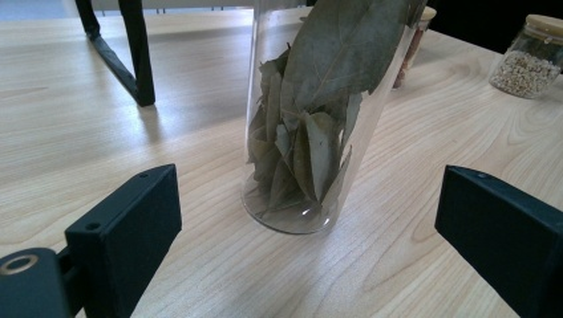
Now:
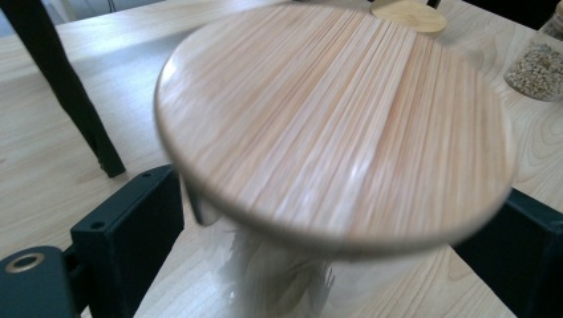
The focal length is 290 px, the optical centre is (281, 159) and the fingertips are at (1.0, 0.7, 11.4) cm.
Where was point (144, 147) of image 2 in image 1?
[173, 91]
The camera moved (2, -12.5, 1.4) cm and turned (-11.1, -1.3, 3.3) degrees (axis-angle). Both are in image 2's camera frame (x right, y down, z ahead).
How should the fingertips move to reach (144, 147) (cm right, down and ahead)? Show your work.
Match in image 1: (173, 91)
Lens distortion: small
Without the rotation = (173, 91) rotated by (11.1, 1.3, -3.3) degrees = (168, 36)
Disparity in y = 36 - 147 = -111 px
Pixels from centre = 36 - 159 = -123 px
Depth = (focal length * move down - pixels from centre * move ahead) / disparity = (290 * (-12.5) - (-123) * 1.4) / (-111) = (-3625 - (-172.2)) / (-111) = -3452.8 / (-111) = 31.1 cm
Right of the camera ≈ -14.9 cm
Down from the camera ≈ -1.3 cm
From the fingertips = (right, down, depth) - fingertips = (-14.9, -1.3, 31.1) - (1.0, 0.7, 11.4) = (-15.9, -2.0, 19.7) cm
Between the fingers? no
